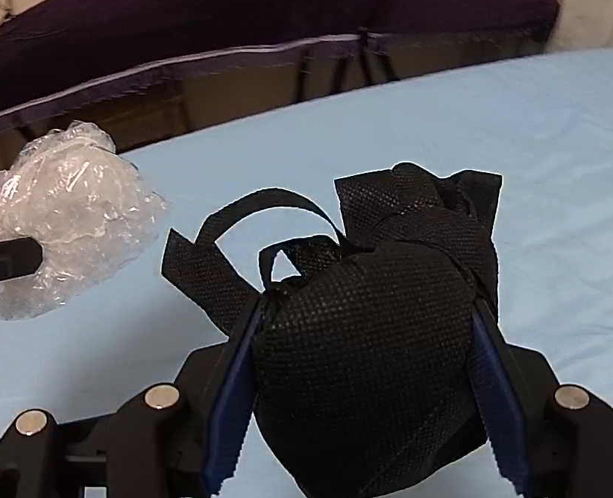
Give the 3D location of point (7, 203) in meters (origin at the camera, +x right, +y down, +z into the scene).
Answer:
(-0.158, -0.018, 0.203)

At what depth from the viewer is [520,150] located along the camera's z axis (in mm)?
527

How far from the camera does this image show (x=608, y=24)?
2.480 feet

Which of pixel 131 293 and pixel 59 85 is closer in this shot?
pixel 131 293

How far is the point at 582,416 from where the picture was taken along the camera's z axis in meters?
0.07

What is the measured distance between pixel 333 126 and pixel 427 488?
1.522 feet

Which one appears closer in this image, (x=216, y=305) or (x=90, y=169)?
(x=216, y=305)

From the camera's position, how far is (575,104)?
58.4 centimetres

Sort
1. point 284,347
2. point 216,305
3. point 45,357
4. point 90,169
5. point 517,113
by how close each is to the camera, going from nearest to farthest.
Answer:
point 284,347 → point 216,305 → point 90,169 → point 45,357 → point 517,113

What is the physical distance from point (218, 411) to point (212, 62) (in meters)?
0.77

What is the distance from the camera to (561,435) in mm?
68

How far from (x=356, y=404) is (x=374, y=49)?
813 mm

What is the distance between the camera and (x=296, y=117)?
2.064 feet

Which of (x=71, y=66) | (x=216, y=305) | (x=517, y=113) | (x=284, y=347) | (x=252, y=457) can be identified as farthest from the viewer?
(x=71, y=66)

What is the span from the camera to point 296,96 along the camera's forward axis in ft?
3.80

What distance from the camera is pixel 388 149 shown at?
0.56m

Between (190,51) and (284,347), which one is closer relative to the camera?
(284,347)

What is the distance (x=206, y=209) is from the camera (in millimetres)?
524

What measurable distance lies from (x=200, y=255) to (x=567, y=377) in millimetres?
332

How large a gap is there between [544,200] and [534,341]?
18.6 centimetres

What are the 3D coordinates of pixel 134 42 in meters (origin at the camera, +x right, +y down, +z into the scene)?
(-0.308, -0.343, 0.694)

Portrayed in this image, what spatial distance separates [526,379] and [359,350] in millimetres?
37

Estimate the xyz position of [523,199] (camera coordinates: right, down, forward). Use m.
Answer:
(0.243, -0.052, 0.470)
